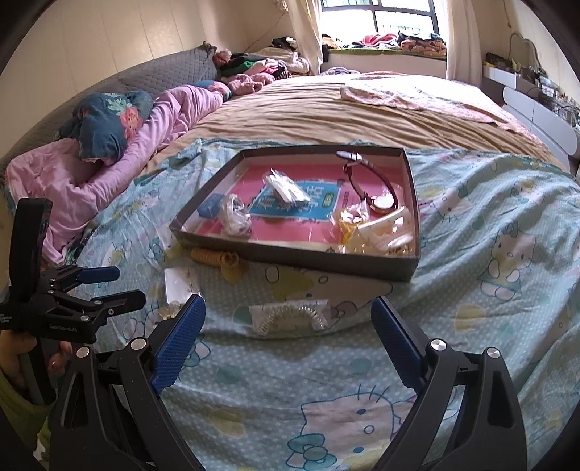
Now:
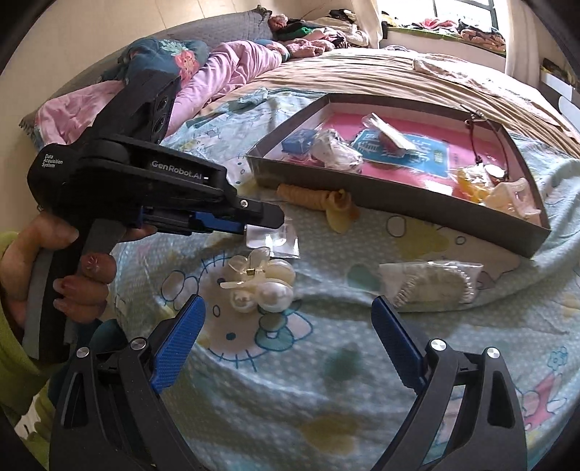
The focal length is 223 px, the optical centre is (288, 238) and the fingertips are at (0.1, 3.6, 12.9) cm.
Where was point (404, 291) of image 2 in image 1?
[264, 325]
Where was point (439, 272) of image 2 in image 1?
[290, 309]
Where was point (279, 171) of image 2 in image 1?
[191, 239]
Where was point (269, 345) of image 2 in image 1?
[186, 363]
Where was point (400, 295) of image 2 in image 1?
[262, 328]
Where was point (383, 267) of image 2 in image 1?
[251, 309]
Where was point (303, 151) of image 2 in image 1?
[212, 216]
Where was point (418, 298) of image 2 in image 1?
[277, 329]
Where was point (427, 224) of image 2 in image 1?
[295, 270]
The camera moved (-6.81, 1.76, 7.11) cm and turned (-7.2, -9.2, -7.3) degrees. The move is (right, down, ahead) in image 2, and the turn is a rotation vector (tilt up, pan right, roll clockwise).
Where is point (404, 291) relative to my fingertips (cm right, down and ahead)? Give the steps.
Same point in image 1: (264, 325)
Lens distortion: too large to triangulate
Depth ≈ 11.9 cm
Right of the camera ≈ 7.0 cm
Down from the camera ≈ 3.2 cm
From the fingertips = (right, down, depth) − fingertips = (7.0, 3.2, 11.9) − (0.1, 3.6, 12.9) = (6.9, -0.4, -1.0) cm
Between the fingers? no
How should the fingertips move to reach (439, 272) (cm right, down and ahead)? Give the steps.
Same point in image 1: (290, 309)
Lens distortion: too large to triangulate
Depth ≈ 11.2 cm
Right of the camera ≈ 9.3 cm
Down from the camera ≈ 2.1 cm
From the fingertips = (right, down, depth) − fingertips = (9.3, 2.1, 11.2) − (0.1, 3.6, 12.9) = (9.2, -1.5, -1.7) cm
Between the fingers? no
